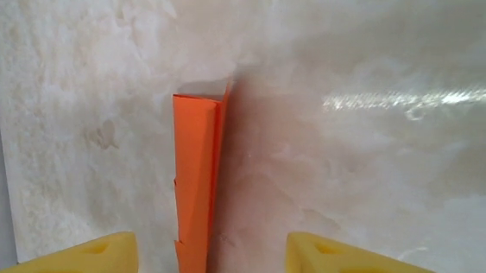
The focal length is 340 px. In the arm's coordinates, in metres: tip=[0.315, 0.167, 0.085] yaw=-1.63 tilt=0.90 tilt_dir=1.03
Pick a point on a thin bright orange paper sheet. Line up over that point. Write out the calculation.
Thin bright orange paper sheet: pixel (198, 115)
Where the gripper would land: (346, 190)
Offset right in the picture ≈ -0.080 m
Offset up in the picture ≈ 0.029 m
Picture right, in the arm's axes = (cos(yaw), sin(yaw)) = (cos(-1.63), sin(-1.63)) = (-0.059, -0.998)
Picture up, in the arm's axes = (-sin(yaw), cos(yaw)) = (0.998, -0.059)
Move = offset right × picture right + offset up × picture up = -0.080 × (-0.059, -0.998) + 0.029 × (0.998, -0.059) = (0.034, 0.078) m
Target = tip + move = (0.315, 0.167) + (0.034, 0.078) = (0.349, 0.245) m
Length of the move = √(0.034² + 0.078²) = 0.085 m
Lined up before the move (within 0.02 m)? 0.085 ≥ 0.02, so no
